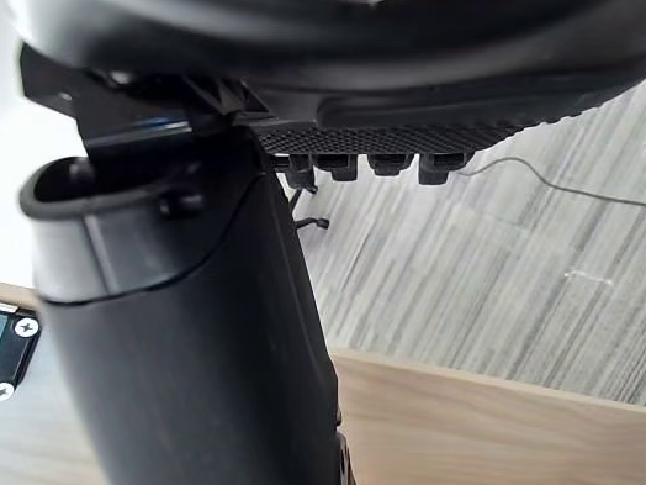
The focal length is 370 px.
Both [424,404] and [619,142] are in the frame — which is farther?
[619,142]

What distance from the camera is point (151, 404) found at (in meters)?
0.046

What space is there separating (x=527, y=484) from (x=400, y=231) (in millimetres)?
1034

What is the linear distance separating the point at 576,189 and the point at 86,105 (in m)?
1.004

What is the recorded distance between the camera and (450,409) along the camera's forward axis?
0.308 metres

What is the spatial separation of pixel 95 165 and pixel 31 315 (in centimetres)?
17.1

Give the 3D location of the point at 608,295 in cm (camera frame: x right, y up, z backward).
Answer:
(56.4, -10.5, -71.4)

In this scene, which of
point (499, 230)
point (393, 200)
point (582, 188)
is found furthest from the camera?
point (393, 200)

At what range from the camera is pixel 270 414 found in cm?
5.3

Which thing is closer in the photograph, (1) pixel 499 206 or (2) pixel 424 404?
(2) pixel 424 404

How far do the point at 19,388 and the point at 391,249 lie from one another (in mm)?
1259

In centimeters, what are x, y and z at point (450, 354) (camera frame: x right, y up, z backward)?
(34.4, -30.4, -98.6)

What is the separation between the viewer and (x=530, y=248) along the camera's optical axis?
2.904ft

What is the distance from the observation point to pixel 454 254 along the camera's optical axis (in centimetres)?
109.2

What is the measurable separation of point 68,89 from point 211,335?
37mm

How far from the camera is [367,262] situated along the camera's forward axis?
1.485 m

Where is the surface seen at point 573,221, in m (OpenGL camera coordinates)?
(0.565, 0.046, -0.820)

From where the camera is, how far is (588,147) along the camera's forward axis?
843 millimetres

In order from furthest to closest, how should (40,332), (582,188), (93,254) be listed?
(582,188) > (40,332) > (93,254)

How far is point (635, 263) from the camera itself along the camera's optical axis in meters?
0.693

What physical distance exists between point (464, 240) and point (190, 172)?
1116 mm

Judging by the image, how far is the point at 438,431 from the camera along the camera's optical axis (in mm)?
306

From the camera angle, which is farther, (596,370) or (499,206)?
(499,206)
